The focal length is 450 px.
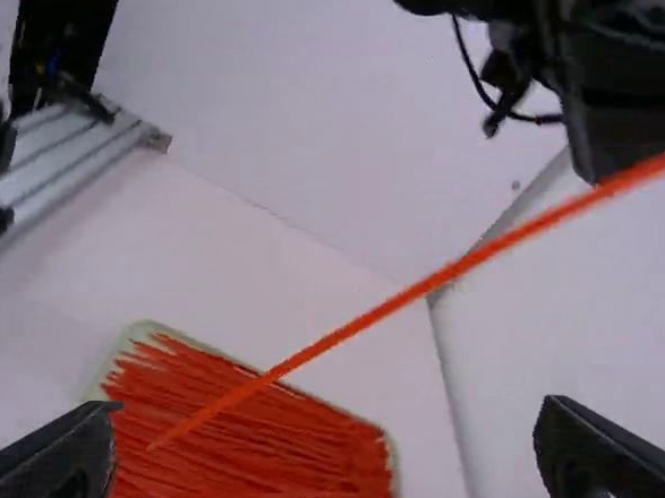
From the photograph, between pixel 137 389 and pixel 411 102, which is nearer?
pixel 137 389

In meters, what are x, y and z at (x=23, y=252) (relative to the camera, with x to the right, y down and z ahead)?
(-0.356, 0.005, 0.500)

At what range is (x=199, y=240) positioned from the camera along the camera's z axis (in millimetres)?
699

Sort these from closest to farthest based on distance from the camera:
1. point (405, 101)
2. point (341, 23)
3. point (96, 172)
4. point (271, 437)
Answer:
point (271, 437) → point (96, 172) → point (341, 23) → point (405, 101)

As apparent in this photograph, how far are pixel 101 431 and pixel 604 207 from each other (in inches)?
30.72

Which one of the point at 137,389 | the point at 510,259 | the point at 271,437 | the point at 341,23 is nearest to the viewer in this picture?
the point at 137,389

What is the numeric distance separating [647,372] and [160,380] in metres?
0.55

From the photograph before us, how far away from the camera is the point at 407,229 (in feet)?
2.96

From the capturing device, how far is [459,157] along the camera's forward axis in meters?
0.83

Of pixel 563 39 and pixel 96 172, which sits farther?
pixel 96 172

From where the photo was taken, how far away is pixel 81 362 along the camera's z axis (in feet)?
1.45

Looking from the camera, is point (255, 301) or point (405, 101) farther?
point (405, 101)

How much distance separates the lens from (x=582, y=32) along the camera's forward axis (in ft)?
0.50

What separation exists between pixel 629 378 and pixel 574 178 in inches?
15.28

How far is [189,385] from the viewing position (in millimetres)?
487

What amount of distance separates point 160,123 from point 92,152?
18.0 cm

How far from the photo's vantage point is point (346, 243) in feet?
3.03

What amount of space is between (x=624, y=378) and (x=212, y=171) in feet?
2.40

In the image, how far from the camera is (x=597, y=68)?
0.15m

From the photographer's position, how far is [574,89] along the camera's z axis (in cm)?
17.2

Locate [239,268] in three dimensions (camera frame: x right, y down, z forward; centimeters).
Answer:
(-14.7, 3.2, 70.3)

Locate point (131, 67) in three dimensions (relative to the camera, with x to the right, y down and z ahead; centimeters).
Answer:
(-34.6, -31.3, 76.2)

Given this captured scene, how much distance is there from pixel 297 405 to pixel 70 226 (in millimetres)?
373
